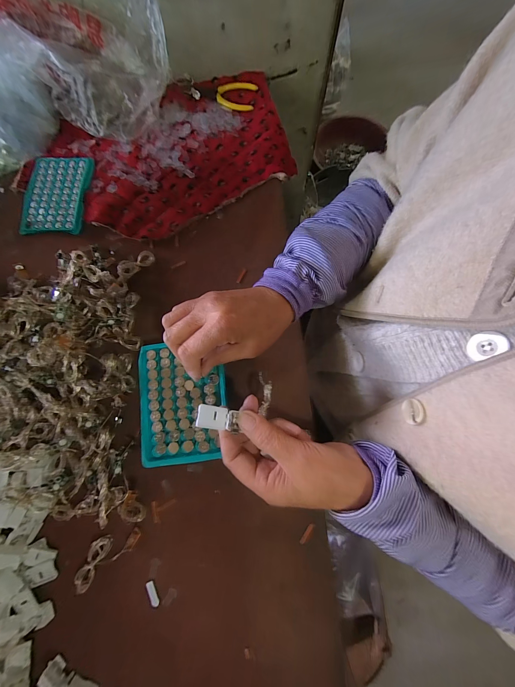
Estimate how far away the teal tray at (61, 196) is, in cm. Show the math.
Edge pixels: (57, 157), (57, 232)
True size parallel to the image plane ≈ 11.0 cm
Size in the image = 232 - 157 = 75 px
Focal length ≈ 260 px
Depth = focal length · true size / size in the image = 260 · 11.0 / 75 = 38.1 cm
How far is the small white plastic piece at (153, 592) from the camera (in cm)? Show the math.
Edge pixels: (148, 581), (156, 608)
True size parallel to the image plane ≈ 3.0 cm
Size in the image = √((156 - 148)² + (608 - 581)²) = 28 px
Depth = focal length · true size / size in the image = 260 · 3.0 / 28 = 27.9 cm
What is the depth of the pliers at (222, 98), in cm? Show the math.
Edge pixels: (198, 94), (252, 104)
True size parallel to the image plane ≈ 8.8 cm
Size in the image = √((252 - 198)² + (104 - 94)²) = 55 px
Depth = focal length · true size / size in the image = 260 · 8.8 / 55 = 41.6 cm
